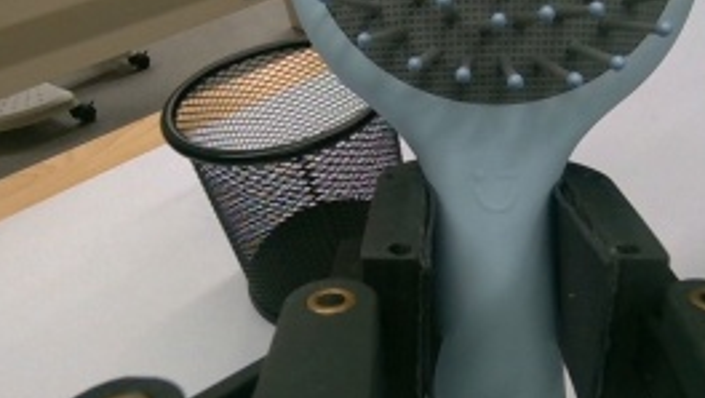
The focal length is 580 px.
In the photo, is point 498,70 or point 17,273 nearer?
point 498,70

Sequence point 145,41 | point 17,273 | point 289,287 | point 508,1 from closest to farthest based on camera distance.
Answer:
1. point 508,1
2. point 289,287
3. point 17,273
4. point 145,41

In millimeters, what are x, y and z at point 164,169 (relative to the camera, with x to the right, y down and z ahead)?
(-117, -19, 385)

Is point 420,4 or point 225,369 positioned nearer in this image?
point 420,4

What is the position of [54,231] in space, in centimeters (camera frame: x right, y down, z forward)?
(-16.8, 1.8, 35.7)

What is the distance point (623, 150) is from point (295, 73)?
0.18 metres

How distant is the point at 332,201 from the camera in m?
0.21

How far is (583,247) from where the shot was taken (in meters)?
0.08

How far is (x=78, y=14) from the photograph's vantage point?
1.32 metres

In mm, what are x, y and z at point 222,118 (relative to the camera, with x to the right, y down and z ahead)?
(-52, -33, 247)

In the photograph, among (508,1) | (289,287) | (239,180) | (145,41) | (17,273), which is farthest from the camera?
(145,41)

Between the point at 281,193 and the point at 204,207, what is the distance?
152mm

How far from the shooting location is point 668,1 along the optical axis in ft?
0.25

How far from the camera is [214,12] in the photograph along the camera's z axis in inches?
57.76

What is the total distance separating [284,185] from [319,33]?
11.8cm

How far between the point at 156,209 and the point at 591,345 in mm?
313

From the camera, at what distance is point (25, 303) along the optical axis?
31.2 centimetres

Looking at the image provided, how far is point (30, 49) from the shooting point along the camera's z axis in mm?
1302

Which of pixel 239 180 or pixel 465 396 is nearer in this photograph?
pixel 465 396

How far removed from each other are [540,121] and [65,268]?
0.30 metres

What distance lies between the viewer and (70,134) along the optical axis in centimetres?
179.8

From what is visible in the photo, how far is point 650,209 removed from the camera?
10.55 inches
